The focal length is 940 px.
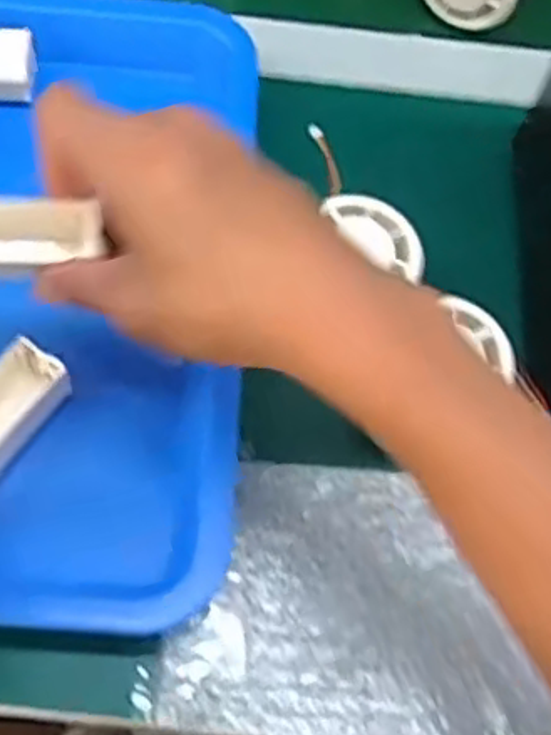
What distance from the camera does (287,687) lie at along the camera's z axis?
0.39 metres

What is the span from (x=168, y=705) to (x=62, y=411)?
0.14 m

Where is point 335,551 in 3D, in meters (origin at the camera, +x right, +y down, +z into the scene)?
(0.027, 0.082, 0.417)

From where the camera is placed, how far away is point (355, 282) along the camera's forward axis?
0.30 metres

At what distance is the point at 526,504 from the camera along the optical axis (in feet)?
0.95

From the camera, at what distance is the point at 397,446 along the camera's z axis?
29.8cm

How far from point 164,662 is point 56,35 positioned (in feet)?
1.08

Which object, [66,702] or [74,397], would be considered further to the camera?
[74,397]

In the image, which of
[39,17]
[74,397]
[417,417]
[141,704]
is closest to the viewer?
[417,417]

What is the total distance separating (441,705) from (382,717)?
0.03 m

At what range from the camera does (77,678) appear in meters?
0.39

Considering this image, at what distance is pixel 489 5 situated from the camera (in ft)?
1.80

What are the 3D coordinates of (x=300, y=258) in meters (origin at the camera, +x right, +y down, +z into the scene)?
(0.008, -0.034, 0.296)

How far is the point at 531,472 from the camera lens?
286 millimetres

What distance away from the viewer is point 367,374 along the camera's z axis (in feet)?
0.96

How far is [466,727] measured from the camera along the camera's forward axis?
1.267ft

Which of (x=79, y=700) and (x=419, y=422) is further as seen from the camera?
(x=79, y=700)

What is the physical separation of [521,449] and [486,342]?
128mm

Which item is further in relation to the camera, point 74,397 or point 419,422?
point 74,397

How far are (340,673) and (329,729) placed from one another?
2.3cm

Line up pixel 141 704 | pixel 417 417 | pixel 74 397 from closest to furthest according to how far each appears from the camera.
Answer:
pixel 417 417
pixel 141 704
pixel 74 397

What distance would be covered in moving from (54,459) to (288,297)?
180mm

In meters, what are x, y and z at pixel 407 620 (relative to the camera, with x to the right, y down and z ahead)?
(0.057, 0.109, 0.406)
